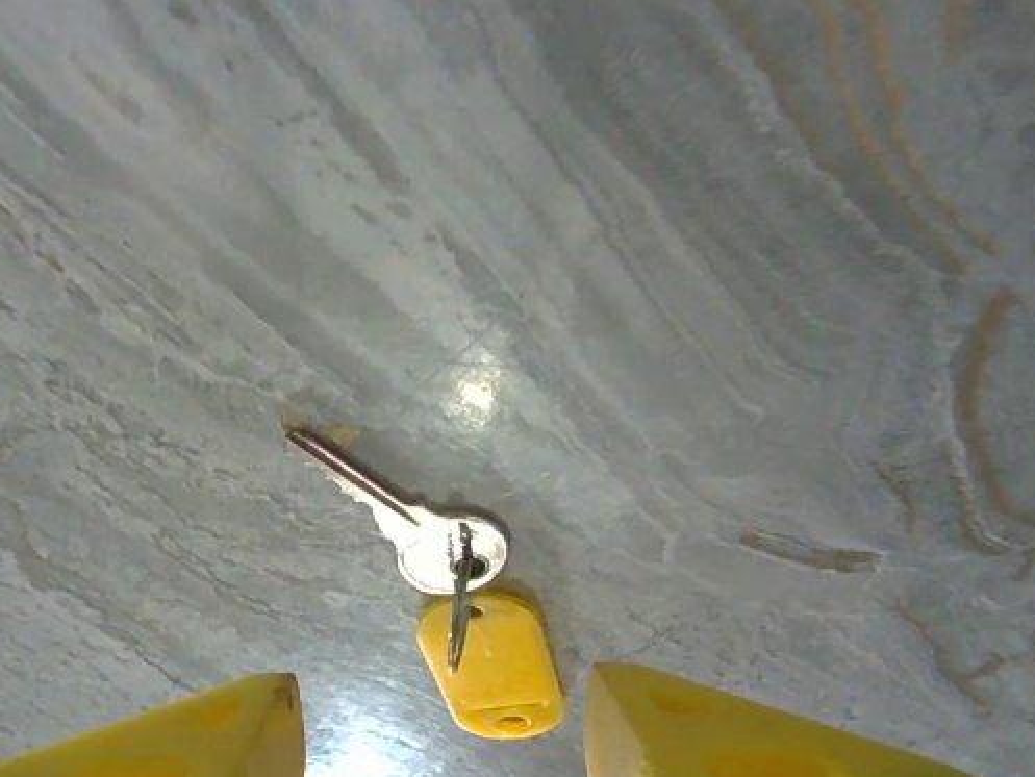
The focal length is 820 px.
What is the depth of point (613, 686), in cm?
8.4
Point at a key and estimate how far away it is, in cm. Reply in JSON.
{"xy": [392, 509], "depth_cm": 12.6}
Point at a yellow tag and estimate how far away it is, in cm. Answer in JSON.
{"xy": [488, 659], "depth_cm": 14.7}
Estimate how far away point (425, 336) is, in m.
0.106
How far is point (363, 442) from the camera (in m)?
0.118
